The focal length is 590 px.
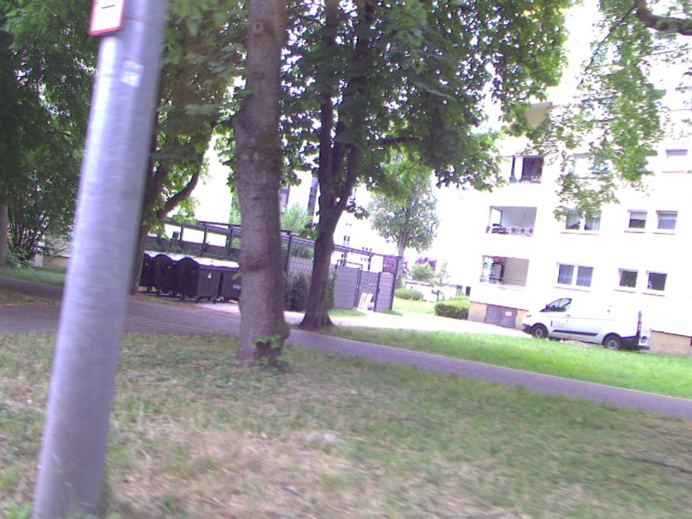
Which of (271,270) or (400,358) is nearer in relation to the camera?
(271,270)

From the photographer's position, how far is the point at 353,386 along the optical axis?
8106 millimetres

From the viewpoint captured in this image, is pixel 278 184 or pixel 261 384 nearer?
pixel 261 384

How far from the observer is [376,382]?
27.8 ft

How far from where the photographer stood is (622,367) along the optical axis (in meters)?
15.2

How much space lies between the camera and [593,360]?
1597 cm

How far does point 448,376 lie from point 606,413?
2.71 meters

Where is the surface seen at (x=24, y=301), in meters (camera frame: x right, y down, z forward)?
(-7.21, 0.93, 13.73)

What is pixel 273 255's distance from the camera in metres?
7.88

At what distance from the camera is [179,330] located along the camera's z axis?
12277 millimetres

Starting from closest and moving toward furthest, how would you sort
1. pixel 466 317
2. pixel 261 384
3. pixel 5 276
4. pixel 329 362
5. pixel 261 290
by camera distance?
pixel 261 384 < pixel 261 290 < pixel 329 362 < pixel 5 276 < pixel 466 317

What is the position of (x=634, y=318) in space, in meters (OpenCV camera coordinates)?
(10.72, 2.09, 21.01)

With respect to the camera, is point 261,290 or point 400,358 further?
point 400,358

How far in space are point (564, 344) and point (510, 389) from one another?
12676 millimetres

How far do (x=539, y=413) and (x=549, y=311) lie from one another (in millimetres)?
16561

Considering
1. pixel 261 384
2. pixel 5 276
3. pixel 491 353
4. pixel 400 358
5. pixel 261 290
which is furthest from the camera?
pixel 5 276

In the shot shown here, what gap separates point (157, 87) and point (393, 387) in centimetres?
619

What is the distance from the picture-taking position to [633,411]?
28.4 feet

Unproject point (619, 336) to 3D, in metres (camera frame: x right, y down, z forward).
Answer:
(10.36, 2.81, 21.42)

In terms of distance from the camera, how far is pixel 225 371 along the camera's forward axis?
25.5 ft

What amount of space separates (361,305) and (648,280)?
43.6 ft

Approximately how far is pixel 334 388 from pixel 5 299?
31.6 ft

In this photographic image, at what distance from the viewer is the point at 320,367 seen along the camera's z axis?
930 centimetres
